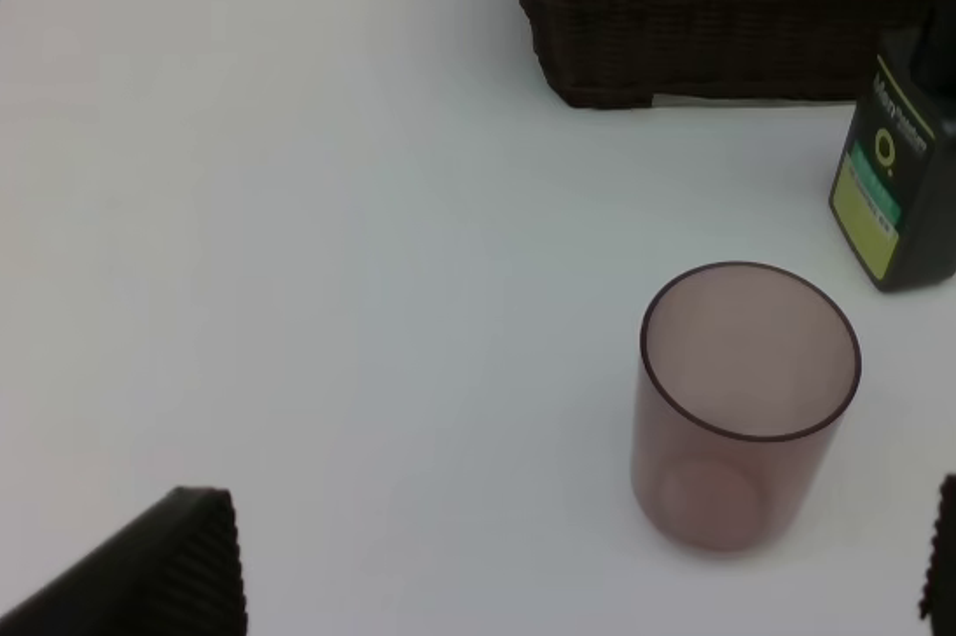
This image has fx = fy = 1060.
On a slide of this picture viewed from its printed side, which way from the purplish cup is the dark bottle located at (923,172), right or left? Answer in JSON.
=> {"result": "right"}
Gripper's leading side when heading for the dark bottle located at (923,172), camera view: right or left? Answer in JSON.
=> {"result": "right"}
Viewed in portrait after an anticlockwise quarter-turn, does the purplish cup lie toward the top or bottom? Answer in JSON.
=> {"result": "top"}
